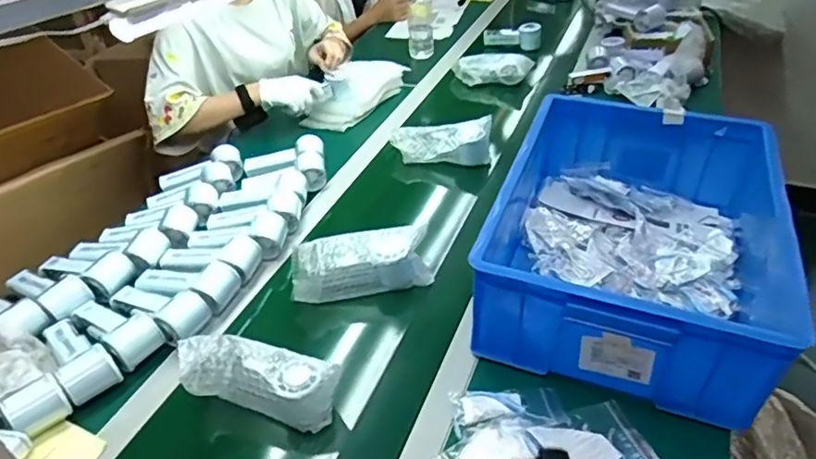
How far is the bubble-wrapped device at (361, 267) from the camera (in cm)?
83.9
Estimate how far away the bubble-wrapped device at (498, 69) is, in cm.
137.3
